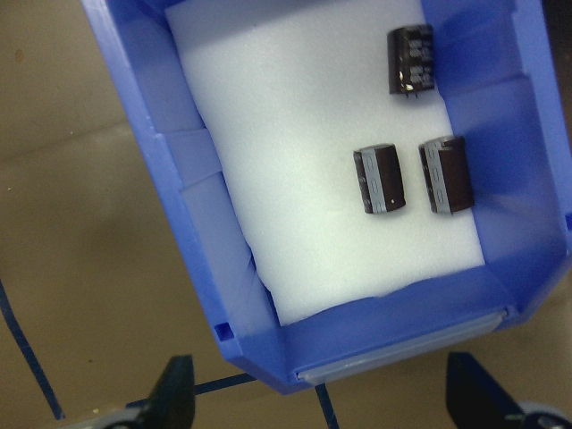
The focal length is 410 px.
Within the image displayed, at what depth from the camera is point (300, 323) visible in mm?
339

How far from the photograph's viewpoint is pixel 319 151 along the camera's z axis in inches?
12.67

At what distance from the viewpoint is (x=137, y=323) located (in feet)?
1.229

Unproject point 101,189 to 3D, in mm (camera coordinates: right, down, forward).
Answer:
(-159, -20, 350)

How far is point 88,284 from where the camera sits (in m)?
0.367

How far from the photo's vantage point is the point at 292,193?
327 millimetres

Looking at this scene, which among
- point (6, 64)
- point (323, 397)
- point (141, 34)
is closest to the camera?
point (141, 34)

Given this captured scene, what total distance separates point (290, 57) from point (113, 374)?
1.060 feet

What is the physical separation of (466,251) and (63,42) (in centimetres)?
36.3

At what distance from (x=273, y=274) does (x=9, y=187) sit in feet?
0.776

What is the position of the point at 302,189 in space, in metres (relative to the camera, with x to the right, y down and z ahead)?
(0.010, -0.019, 0.327)

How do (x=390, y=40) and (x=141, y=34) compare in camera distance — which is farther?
(x=390, y=40)

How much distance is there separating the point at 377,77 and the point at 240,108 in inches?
4.18

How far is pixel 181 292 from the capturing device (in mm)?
369

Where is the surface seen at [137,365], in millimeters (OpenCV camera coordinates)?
(-141, 141, 383)

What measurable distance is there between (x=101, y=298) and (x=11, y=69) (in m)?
0.204

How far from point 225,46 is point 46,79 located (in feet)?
0.500

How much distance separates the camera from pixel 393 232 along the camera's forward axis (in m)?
0.334

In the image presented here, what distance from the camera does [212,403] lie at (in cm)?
39.2

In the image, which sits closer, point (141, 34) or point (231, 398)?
point (141, 34)

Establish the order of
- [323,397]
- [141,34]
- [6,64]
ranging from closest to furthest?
[141,34] < [6,64] < [323,397]

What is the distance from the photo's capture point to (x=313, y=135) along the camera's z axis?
320 millimetres

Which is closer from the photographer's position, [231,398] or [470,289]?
[470,289]
